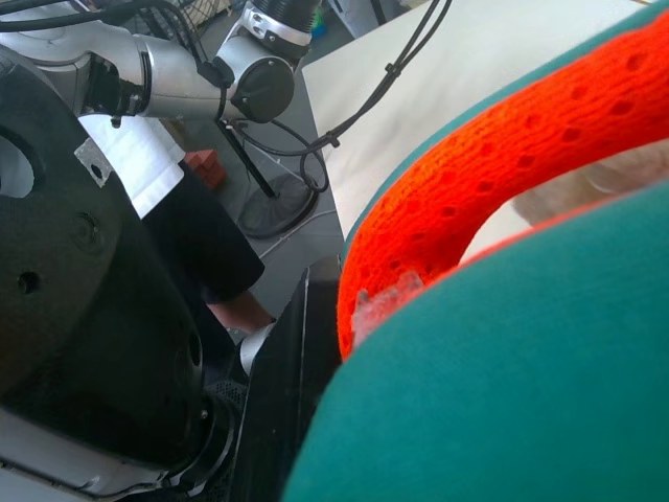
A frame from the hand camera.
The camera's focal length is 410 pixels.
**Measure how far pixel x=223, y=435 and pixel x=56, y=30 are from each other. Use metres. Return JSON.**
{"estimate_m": 0.326}

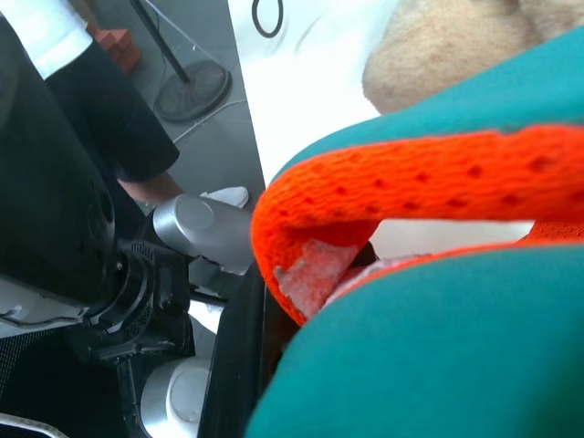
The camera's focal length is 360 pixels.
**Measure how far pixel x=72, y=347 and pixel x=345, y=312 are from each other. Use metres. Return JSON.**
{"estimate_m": 0.388}

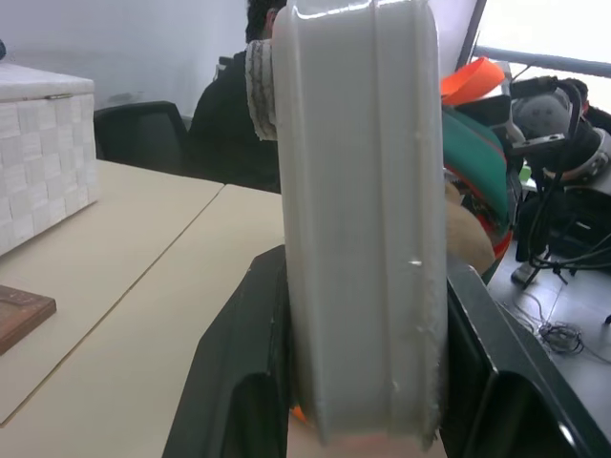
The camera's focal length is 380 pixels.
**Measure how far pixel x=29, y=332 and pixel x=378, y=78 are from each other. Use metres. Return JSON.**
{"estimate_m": 0.391}

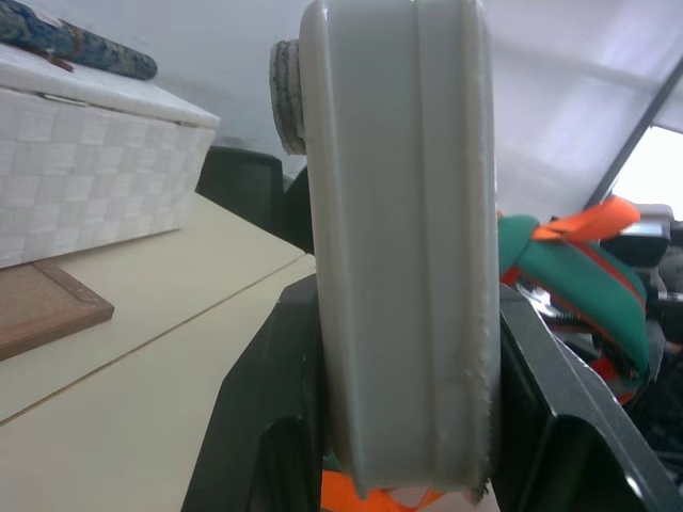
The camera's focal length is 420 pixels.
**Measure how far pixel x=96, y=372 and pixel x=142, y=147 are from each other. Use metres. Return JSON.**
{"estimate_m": 0.250}

